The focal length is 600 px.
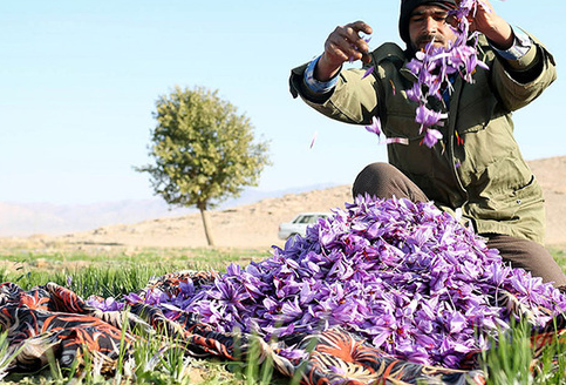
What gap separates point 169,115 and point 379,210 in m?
28.4

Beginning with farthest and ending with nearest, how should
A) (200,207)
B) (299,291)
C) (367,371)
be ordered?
(200,207)
(299,291)
(367,371)

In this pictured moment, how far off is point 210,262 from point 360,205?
6.15 meters

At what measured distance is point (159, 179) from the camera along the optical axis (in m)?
31.1

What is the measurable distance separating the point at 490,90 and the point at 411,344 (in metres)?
2.16

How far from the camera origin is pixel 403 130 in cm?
426

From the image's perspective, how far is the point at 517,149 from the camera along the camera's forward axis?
161 inches

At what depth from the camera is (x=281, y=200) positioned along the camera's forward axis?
49.9m

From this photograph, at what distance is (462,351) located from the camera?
253cm

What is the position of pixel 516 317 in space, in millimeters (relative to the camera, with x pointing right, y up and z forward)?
(1089, -582, 2783)

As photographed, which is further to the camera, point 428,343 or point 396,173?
point 396,173

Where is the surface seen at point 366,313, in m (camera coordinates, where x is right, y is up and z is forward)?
(0.39, -0.57, 2.85)

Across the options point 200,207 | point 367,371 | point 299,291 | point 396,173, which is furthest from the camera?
point 200,207

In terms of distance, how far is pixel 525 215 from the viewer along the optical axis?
13.3ft

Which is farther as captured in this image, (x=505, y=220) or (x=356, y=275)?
(x=505, y=220)

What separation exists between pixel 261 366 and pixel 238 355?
0.38 ft

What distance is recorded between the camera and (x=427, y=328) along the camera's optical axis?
108 inches

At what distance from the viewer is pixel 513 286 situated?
2986 mm

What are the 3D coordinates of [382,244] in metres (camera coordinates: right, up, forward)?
(0.53, -0.28, 3.21)

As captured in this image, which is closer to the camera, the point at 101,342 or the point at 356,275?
the point at 101,342

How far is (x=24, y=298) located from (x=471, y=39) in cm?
290

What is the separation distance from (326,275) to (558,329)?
1115 millimetres

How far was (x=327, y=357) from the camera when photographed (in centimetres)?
238
